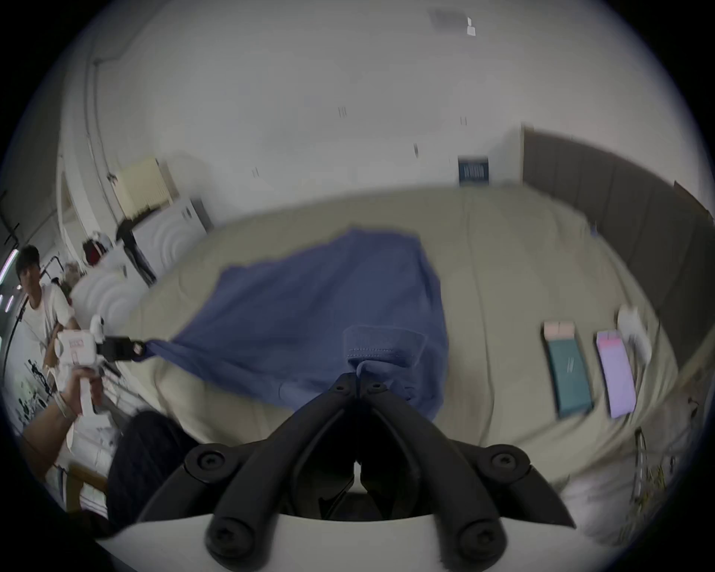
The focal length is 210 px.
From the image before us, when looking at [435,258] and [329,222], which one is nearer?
[435,258]

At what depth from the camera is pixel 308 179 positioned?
44.54 inches

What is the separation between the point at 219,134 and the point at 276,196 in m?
0.627

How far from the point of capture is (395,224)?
2.077 feet

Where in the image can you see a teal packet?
[566,375]

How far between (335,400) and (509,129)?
134.1 cm

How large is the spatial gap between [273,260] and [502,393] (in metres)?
0.620

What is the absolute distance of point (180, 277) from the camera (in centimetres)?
75.3

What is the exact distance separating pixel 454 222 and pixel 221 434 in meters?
0.743

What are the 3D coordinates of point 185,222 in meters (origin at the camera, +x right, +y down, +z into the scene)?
(-1.239, -0.460, 1.148)

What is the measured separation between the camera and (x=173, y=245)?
41.56 inches

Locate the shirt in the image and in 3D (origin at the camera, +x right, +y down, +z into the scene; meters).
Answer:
[329,305], at (-0.053, 0.037, 0.398)

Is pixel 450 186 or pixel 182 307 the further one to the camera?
pixel 450 186

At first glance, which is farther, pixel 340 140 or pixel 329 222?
pixel 340 140

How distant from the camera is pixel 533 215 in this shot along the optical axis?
1.682 feet

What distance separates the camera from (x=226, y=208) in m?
1.338

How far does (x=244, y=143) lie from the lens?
999 mm

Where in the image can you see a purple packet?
[615, 371]

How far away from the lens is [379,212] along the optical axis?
2.403 ft

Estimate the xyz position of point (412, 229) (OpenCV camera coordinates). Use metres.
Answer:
(0.160, -0.166, 0.589)
